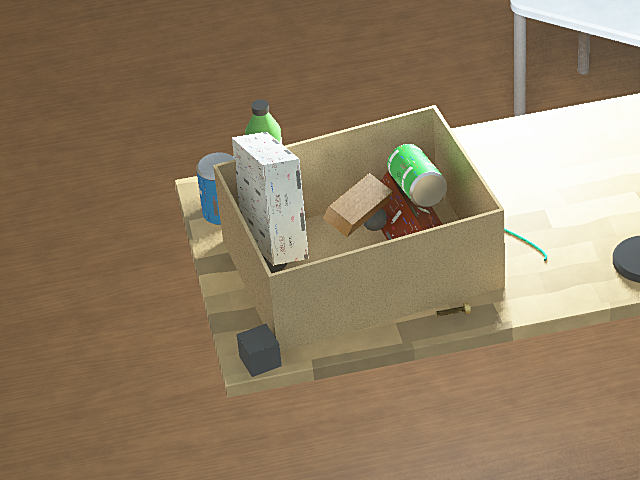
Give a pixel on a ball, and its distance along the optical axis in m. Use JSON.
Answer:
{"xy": [376, 221], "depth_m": 3.335}

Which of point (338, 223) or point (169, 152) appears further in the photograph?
point (169, 152)

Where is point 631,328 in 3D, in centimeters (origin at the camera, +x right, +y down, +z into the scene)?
(68.8, 19.5, 439.5)

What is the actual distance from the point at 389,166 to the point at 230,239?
0.30m

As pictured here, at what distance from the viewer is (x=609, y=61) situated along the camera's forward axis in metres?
5.13

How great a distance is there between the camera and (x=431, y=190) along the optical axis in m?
3.29

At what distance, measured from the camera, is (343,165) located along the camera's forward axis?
11.231 ft

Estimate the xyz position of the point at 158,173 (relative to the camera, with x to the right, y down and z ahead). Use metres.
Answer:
(-0.398, -0.164, 4.906)

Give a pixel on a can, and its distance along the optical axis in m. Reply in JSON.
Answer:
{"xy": [416, 175], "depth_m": 3.282}

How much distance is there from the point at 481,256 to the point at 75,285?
1.60 metres

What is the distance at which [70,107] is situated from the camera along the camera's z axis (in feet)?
16.83

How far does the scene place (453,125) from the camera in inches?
195.73

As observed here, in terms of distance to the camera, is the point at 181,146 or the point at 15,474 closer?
the point at 15,474

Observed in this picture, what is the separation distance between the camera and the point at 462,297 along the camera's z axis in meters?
3.29

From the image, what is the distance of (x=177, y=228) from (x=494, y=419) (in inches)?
38.37

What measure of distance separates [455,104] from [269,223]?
191.9 cm

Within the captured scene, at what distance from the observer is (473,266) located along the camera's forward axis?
10.685 ft

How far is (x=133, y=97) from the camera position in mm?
5144

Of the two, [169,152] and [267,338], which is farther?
[169,152]
